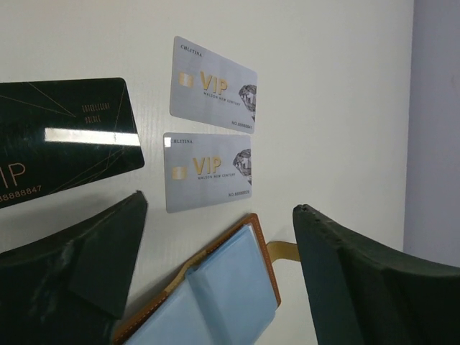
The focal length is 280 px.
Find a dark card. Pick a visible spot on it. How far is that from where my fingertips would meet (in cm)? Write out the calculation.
Where the fingertips would meet: pixel (219, 211), depth ≈ 14.9 cm
Dark card: pixel (69, 131), depth ≈ 14.4 cm
Ahead = object depth - fingertip depth = 14.4 - 14.9 = -0.5 cm
Right of the fingertips ≈ -7.7 cm
Down from the fingertips ≈ -4.2 cm
Total distance = sqrt(ahead^2 + right^2 + down^2) = sqrt((-0.5)^2 + (-7.7)^2 + (-4.2)^2) = 8.8 cm
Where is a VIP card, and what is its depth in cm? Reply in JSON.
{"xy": [213, 89], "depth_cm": 21.2}
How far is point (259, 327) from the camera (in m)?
0.241
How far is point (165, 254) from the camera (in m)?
0.188
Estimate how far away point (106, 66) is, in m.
0.155
